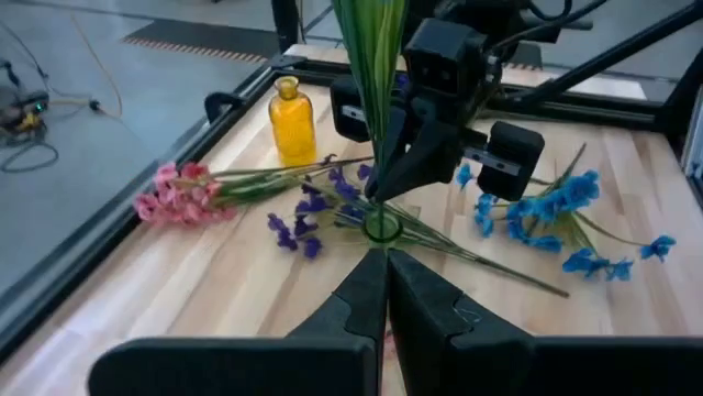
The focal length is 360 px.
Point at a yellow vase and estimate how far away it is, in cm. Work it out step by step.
Position in the image: (292, 121)
Edge pixels: (286, 76), (296, 166)
Apparent size = √((296 − 286)² + (166 − 76)²) = 91 px
Actual size ≈ 13.3 cm
Depth = focal length × actual size / apparent size = 360 × 13.3 / 91 = 52.6 cm
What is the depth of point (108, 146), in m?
2.055
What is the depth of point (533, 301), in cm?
38.8
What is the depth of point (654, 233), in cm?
44.9
